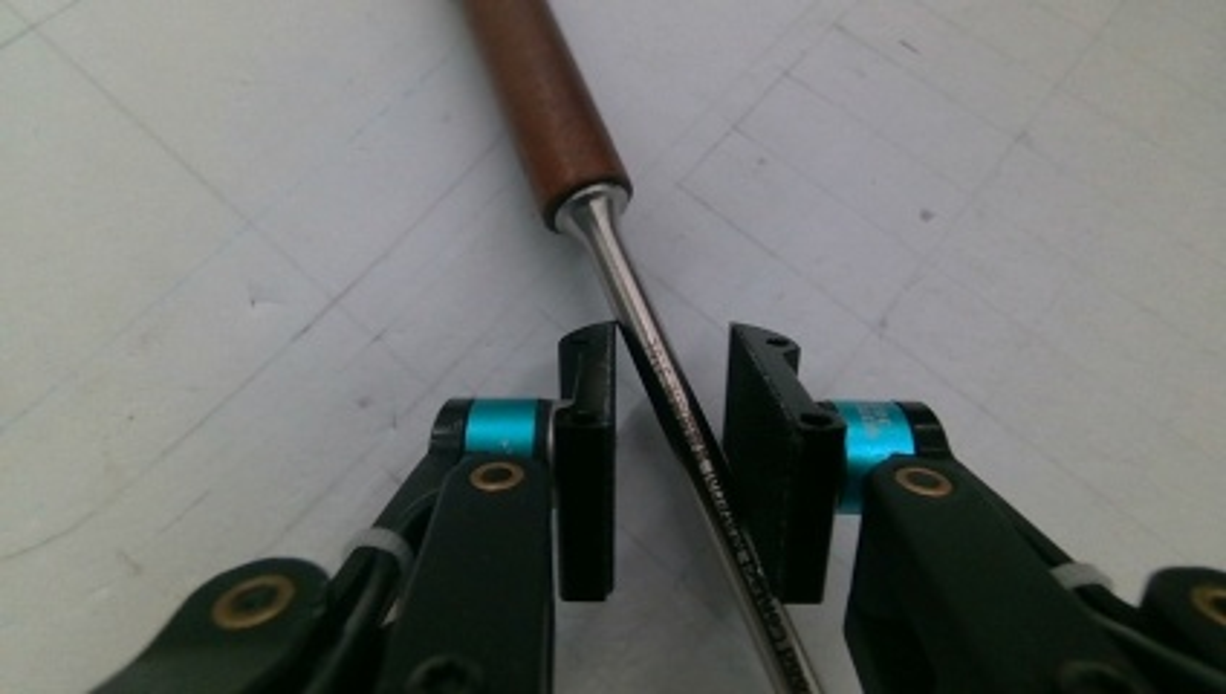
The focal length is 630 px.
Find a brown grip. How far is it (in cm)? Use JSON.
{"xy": [565, 143], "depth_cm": 10.4}
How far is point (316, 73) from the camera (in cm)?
13.7
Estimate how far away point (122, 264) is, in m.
0.12
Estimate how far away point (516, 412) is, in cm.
7.8
